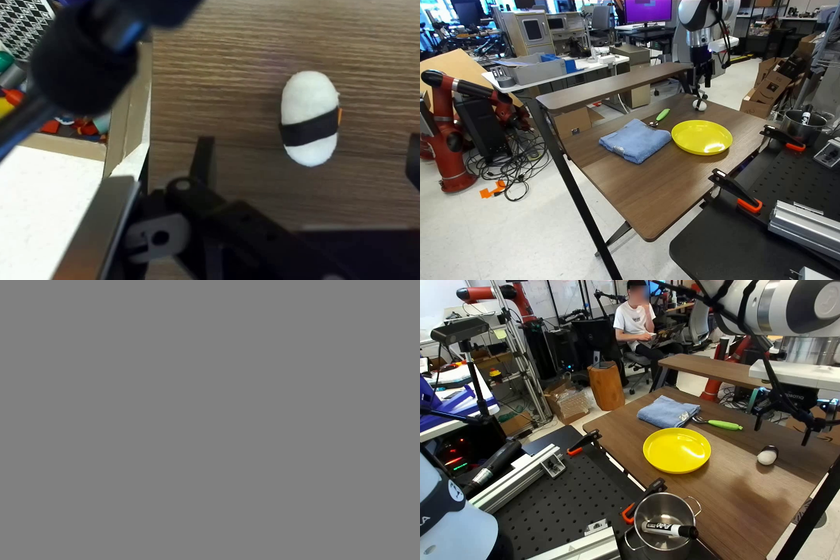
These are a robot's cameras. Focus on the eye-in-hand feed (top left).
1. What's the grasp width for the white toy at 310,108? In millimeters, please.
34 mm
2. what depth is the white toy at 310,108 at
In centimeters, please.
19.5 cm
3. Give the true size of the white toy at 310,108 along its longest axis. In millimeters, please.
57 mm
